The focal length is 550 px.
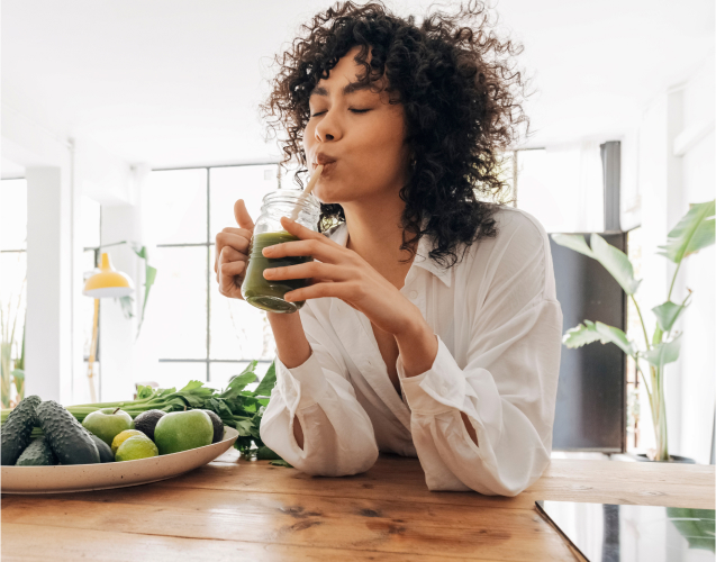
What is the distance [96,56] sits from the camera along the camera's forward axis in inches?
177

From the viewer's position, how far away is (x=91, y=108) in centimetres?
557

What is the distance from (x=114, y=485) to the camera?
89cm

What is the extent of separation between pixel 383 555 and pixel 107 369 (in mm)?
7659

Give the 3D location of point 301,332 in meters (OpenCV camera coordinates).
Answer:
(-0.10, 0.09, 1.00)

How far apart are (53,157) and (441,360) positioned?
20.0 ft

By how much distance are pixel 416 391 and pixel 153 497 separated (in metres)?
0.45

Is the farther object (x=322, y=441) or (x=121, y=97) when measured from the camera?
(x=121, y=97)

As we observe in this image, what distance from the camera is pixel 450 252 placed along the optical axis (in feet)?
3.79

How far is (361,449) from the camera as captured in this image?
1.02 m

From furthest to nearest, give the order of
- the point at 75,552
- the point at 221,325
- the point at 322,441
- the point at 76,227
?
the point at 221,325
the point at 76,227
the point at 322,441
the point at 75,552

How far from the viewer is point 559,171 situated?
6578 millimetres

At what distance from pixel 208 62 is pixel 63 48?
1.10 metres

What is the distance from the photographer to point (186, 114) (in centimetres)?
576

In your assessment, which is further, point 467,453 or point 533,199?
point 533,199

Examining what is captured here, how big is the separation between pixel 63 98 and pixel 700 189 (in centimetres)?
576

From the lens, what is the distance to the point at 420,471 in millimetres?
1062

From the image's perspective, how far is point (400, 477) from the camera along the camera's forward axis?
1020 mm

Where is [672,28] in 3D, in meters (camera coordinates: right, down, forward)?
(2.30, -1.85, 4.06)

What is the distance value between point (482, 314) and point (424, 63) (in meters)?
0.56

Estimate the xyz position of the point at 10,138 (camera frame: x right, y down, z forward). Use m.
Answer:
(-3.21, -1.31, 5.13)

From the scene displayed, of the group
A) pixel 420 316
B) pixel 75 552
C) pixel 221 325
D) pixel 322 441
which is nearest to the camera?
pixel 75 552

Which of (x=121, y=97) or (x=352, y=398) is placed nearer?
(x=352, y=398)
